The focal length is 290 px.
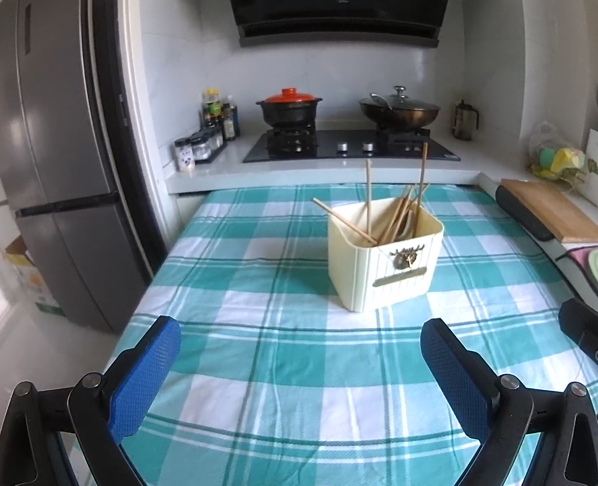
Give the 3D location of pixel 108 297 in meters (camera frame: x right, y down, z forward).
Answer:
(-0.889, 0.257, 1.113)

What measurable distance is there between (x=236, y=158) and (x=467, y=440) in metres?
1.003

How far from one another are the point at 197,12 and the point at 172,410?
1439mm

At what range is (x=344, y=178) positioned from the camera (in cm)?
83.4

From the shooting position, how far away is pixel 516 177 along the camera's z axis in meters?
0.737

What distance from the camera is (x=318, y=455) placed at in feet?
0.843

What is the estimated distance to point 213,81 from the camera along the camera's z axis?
1175mm

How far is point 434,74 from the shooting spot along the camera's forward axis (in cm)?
110.0

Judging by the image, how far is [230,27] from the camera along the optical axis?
102.9cm

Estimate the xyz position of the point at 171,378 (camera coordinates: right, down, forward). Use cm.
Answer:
(-18.1, 19.3, 34.7)

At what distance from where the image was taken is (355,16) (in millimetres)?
889

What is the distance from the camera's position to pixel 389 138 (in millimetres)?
978

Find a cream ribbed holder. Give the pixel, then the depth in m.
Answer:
(387,256), 0.383 m

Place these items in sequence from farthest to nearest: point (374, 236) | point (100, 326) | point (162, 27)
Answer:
1. point (100, 326)
2. point (162, 27)
3. point (374, 236)

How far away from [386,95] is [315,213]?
2.116ft

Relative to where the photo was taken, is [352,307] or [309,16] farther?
[309,16]

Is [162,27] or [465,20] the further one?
[465,20]

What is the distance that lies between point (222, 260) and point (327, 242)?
0.222 m
